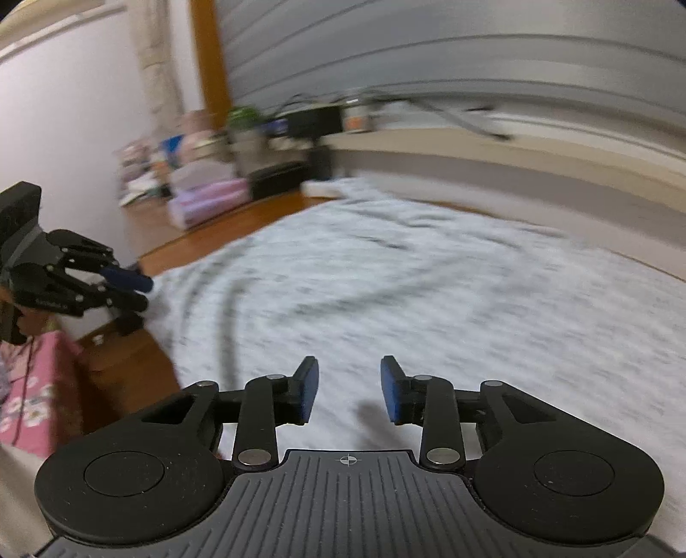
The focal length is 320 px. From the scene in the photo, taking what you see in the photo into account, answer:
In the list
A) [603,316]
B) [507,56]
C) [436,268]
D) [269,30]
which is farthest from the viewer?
[269,30]

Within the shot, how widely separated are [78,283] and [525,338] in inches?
14.59

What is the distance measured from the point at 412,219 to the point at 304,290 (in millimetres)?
179

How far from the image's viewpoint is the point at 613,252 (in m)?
0.294

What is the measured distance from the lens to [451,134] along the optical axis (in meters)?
0.408

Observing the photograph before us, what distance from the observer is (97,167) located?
125.7cm

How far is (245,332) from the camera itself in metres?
0.264

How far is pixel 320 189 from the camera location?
0.577 meters

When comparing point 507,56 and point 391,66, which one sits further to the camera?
point 391,66

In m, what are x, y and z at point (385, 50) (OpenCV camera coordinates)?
(0.064, -0.466, 0.498)

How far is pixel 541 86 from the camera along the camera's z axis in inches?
13.27

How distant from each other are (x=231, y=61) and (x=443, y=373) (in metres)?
1.236

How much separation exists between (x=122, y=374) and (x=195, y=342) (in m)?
1.492

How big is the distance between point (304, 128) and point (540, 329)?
572 mm

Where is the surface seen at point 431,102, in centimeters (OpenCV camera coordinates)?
(14.2, -33.5, 49.6)

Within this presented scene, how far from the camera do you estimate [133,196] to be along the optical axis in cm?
105.7

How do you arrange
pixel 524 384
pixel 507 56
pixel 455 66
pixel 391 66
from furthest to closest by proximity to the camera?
pixel 391 66, pixel 455 66, pixel 507 56, pixel 524 384

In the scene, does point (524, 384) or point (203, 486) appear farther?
point (524, 384)

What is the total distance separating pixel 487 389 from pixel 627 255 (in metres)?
0.373

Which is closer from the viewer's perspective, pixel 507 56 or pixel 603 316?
pixel 603 316

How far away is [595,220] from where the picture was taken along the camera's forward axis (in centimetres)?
31.4

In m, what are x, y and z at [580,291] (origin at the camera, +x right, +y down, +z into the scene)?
(0.204, 0.002, 0.235)

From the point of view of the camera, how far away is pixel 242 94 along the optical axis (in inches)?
37.48
